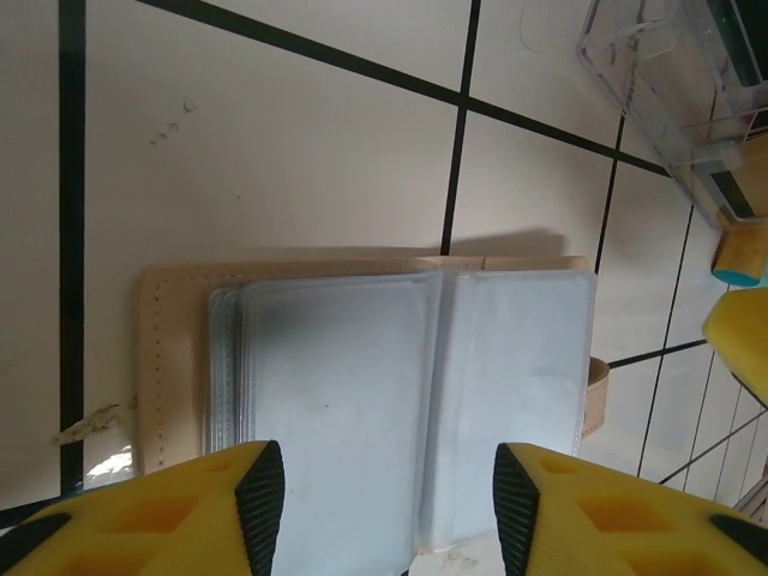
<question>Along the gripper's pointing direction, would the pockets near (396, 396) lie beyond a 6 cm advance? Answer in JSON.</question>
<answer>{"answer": false}</answer>
